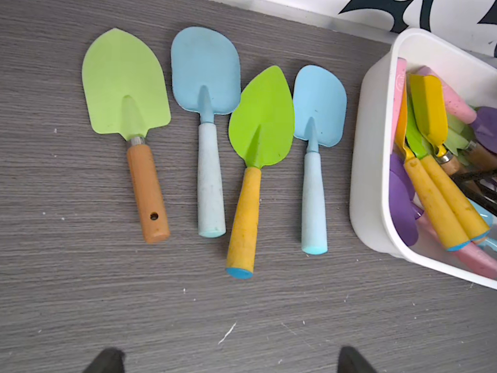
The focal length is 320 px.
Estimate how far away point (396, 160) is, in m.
0.38
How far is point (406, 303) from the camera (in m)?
0.38
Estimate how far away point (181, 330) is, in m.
0.29
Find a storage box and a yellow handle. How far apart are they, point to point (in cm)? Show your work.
Storage box: at (482, 84), depth ≈ 43.0 cm
Yellow handle: at (241, 255), depth ≈ 28.5 cm
Offset across the image ≈ 37.6 cm
Depth offset = 43.0 - 28.5 = 14.5 cm
Total distance = sqrt(offset across the image^2 + depth offset^2) = sqrt(37.6^2 + 14.5^2) = 40.3 cm
